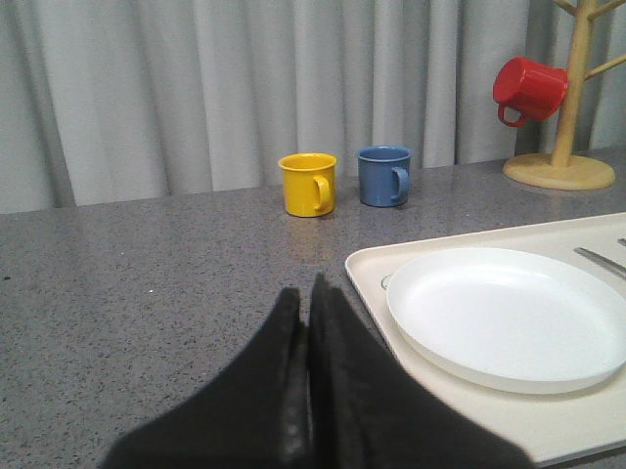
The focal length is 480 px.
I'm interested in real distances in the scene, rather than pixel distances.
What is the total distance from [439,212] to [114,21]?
0.496 m

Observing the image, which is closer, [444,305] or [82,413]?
[82,413]

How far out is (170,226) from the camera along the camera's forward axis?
627mm

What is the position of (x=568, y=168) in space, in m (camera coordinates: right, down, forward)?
(0.387, -0.067, 0.735)

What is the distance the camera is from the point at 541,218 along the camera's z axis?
0.596 meters

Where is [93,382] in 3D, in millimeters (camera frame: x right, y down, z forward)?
(-162, 125, 355)

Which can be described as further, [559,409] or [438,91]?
[438,91]

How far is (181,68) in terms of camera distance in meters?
0.689

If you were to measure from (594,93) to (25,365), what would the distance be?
898mm

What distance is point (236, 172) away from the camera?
74.8cm

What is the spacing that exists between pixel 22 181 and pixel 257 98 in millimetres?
354

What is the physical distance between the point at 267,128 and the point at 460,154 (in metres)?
0.337

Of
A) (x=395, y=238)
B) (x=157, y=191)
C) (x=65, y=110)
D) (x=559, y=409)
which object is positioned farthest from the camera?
(x=157, y=191)

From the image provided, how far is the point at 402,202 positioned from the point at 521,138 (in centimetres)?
33.5

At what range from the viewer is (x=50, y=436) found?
30.9cm

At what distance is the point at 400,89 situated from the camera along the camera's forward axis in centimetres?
75.0

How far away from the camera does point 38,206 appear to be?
2.311 ft

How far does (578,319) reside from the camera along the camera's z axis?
0.391 m

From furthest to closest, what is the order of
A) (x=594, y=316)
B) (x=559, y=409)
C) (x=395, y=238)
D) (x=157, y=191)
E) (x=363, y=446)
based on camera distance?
(x=157, y=191) → (x=395, y=238) → (x=594, y=316) → (x=559, y=409) → (x=363, y=446)

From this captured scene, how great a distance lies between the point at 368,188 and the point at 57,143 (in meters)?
0.450

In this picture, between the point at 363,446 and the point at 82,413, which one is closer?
the point at 363,446

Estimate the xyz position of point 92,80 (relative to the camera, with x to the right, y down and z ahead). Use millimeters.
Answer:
(-301, -180, 657)

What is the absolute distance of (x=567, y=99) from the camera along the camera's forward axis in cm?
70.2
